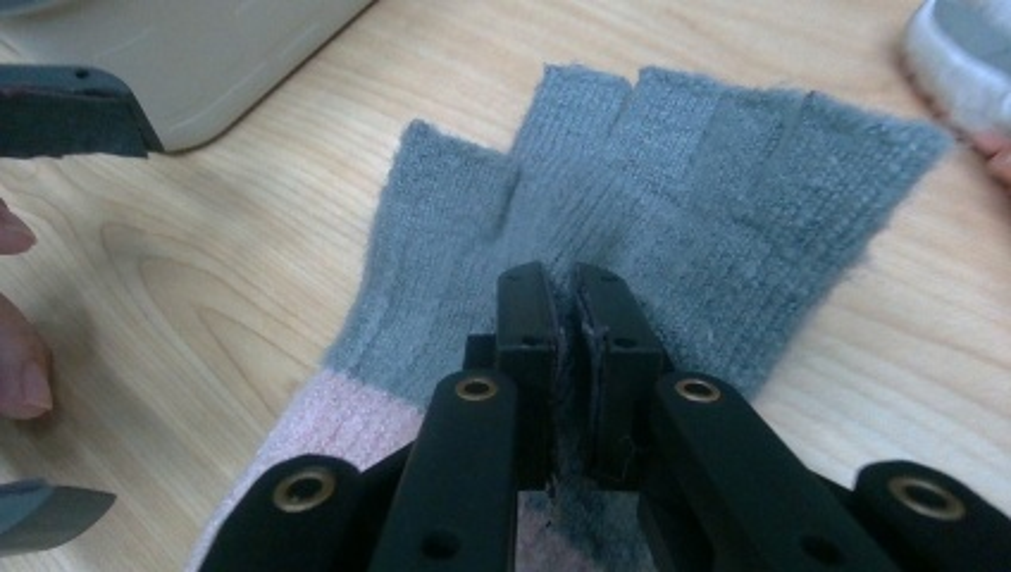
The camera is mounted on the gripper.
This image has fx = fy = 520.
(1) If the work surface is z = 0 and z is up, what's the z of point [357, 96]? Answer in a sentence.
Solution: It's 0 centimeters up.
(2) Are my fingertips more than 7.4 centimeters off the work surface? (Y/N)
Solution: N.
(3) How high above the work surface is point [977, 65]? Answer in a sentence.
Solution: Its height is 2 centimeters.
